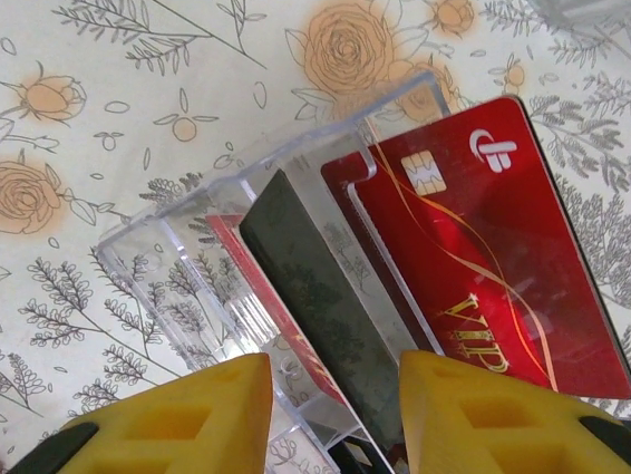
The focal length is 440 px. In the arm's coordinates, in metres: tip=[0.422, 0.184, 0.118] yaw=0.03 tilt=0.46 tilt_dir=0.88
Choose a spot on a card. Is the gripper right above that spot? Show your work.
Card: at (459, 223)
Going straight down, the gripper lands at: (259, 268)
Error right in the picture ≈ 0.030 m
Error up in the picture ≈ 0.030 m
Picture right, in the arm's axes = (cos(yaw), sin(yaw)) = (cos(0.03), sin(0.03)) = (1.000, 0.030)
Picture up, in the arm's axes = (-sin(yaw), cos(yaw)) = (-0.030, 1.000)
Move = error right * picture right + error up * picture up = 0.030 * (1.000, 0.030) + 0.030 * (-0.030, 1.000) = (0.029, 0.031) m
Goal = tip + move = (0.422, 0.184) + (0.029, 0.031) = (0.451, 0.215) m
Distance to move = sqrt(0.029^2 + 0.031^2) = 0.042 m
Lined up (within 0.02 m)? 0.042 >= 0.02, so no
